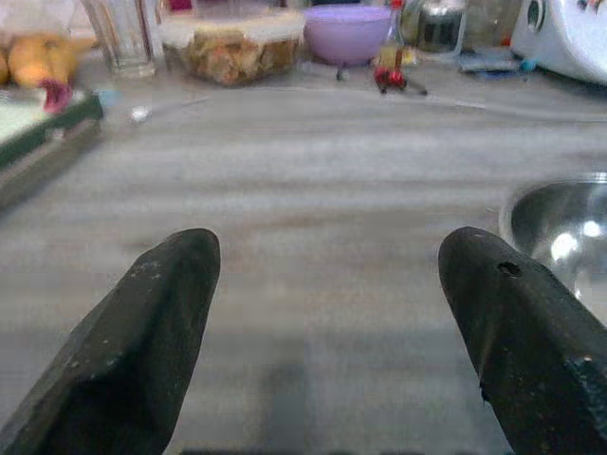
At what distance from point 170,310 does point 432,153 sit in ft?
0.87

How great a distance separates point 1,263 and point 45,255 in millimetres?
19

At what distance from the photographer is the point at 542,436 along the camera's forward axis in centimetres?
6.2

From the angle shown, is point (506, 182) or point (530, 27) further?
point (530, 27)

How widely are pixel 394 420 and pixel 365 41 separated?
1.511ft

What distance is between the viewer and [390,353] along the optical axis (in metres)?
0.15

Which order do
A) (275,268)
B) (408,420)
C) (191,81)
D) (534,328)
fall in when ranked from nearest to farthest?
(534,328)
(408,420)
(275,268)
(191,81)

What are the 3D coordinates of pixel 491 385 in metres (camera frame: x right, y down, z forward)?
(0.037, 0.031, 0.076)

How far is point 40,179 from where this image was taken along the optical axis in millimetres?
262

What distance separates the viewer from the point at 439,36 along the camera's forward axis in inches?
20.84

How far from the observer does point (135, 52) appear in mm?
489

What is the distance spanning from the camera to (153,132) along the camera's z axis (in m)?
0.33

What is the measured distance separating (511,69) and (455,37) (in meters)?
0.10

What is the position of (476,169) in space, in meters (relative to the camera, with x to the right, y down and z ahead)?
(0.119, -0.040, 0.270)

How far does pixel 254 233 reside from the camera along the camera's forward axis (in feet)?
0.69

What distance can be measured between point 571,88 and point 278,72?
0.33 m

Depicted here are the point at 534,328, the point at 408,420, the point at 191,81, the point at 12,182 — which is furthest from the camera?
the point at 191,81

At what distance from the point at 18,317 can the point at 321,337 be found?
0.13 metres

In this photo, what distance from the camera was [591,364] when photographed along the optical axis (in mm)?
55

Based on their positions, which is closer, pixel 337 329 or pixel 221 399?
pixel 221 399

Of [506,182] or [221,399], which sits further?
[506,182]

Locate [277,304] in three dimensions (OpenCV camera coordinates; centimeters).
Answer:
(-1.3, 3.4, 16.8)

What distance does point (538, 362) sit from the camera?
2.47 inches
